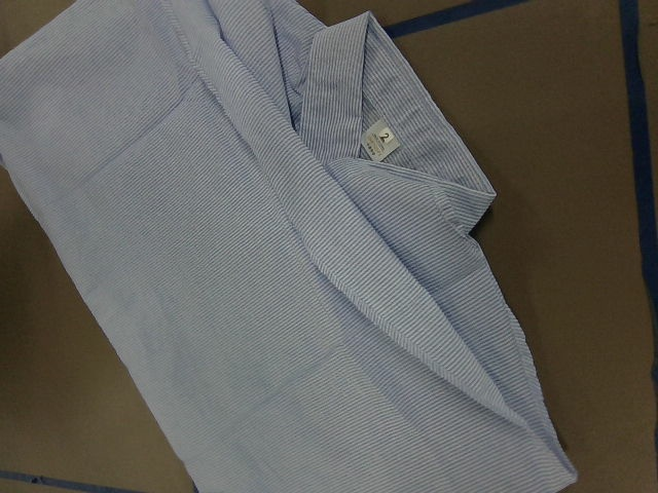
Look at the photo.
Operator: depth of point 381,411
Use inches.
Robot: Along the camera's viewing axis, point 381,411 is 14 in out.
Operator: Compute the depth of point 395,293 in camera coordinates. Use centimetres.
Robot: The camera sees point 395,293 at a depth of 33 cm.
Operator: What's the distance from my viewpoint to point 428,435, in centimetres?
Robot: In camera coordinates, point 428,435 has a depth of 33 cm.
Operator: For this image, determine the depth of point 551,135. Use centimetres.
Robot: From the viewpoint of this photo, point 551,135 is 31 cm away.
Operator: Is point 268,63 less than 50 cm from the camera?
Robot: Yes.
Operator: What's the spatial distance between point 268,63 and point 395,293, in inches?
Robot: The Euclidean distance from point 268,63 to point 395,293 measures 8 in.
